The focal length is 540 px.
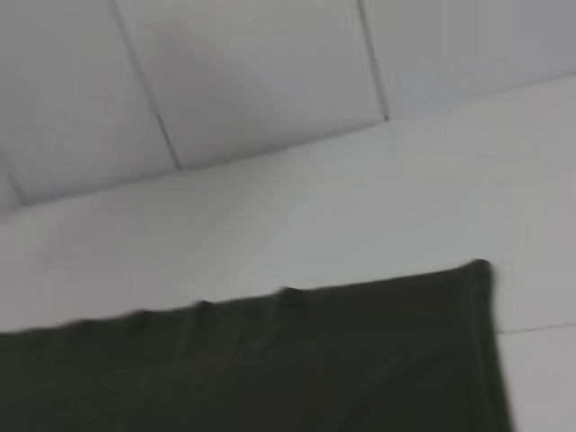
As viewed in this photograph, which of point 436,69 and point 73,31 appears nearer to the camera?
point 436,69

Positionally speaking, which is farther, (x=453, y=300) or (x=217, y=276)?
(x=217, y=276)

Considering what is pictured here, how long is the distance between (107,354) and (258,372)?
16.3 centimetres

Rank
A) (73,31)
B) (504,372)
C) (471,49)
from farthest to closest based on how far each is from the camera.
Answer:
(73,31) → (471,49) → (504,372)

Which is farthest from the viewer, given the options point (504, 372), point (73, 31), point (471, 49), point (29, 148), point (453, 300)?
point (29, 148)

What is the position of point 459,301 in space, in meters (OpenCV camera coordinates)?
(0.117, 0.058, 0.385)

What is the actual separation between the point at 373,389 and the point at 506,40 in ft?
2.092

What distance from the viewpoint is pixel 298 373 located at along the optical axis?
1.196ft

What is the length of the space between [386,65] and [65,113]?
0.589m

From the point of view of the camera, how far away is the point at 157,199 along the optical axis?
0.883 meters

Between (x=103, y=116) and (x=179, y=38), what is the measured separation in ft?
0.711

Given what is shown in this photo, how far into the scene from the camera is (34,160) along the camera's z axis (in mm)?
1078

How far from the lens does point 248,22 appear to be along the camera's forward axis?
0.849m

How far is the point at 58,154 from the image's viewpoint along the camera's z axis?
1.056 m

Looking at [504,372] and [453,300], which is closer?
[504,372]

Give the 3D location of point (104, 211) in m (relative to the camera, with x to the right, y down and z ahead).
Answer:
(-0.313, -0.011, 0.910)

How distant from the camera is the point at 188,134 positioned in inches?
37.87

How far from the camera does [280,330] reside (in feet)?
1.375

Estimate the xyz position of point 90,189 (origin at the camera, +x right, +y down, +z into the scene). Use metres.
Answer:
(-0.397, -0.057, 1.074)

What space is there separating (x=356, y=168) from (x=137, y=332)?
1.202ft

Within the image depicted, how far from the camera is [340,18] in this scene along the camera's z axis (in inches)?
32.14

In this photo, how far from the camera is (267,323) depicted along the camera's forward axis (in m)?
0.434

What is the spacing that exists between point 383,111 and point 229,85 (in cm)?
25.5
